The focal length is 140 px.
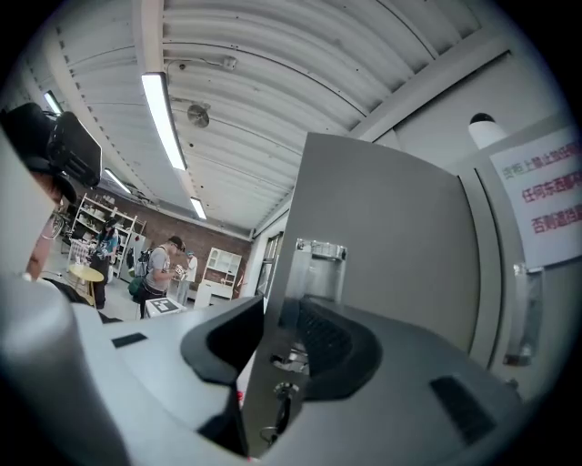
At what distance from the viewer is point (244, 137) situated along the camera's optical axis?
4.265 feet

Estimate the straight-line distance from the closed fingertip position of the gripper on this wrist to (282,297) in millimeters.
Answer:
4

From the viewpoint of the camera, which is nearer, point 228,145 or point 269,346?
point 269,346

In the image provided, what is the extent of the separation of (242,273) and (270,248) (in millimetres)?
1508

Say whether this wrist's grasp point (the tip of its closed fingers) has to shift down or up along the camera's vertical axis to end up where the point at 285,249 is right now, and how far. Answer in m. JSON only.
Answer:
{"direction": "up", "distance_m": 0.038}

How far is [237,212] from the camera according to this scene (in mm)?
3414

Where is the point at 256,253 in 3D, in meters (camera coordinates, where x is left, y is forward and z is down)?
(0.824, 3.837, 0.601)

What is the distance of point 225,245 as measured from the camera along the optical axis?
4325 mm

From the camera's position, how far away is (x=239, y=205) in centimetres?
298.4

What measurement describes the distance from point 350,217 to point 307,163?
69 millimetres

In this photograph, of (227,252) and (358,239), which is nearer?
(358,239)

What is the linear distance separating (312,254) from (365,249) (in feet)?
0.15

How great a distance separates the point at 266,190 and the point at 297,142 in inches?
43.00

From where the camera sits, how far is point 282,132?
1.19 metres

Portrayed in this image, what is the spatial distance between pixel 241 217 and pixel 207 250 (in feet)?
5.34

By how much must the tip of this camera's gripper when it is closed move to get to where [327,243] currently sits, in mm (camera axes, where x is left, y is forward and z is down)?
(-42, 7, -44)

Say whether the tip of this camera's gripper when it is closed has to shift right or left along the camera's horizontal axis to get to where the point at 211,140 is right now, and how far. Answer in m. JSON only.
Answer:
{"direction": "left", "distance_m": 0.885}

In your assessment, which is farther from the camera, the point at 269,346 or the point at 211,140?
the point at 211,140

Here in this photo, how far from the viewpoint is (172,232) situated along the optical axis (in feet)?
11.99

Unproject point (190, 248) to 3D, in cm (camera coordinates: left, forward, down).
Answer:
(300.8, 384.8, 49.7)

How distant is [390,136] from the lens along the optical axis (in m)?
0.72

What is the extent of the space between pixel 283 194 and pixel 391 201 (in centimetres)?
222.6

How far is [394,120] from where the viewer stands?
2.120 ft

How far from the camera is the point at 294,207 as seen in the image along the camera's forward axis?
123 mm

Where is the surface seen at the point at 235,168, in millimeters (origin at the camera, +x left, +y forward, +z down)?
(735, 1831, -917)

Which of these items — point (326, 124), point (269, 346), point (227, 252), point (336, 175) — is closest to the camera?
point (269, 346)

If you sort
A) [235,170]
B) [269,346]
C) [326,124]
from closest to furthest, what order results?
[269,346]
[326,124]
[235,170]
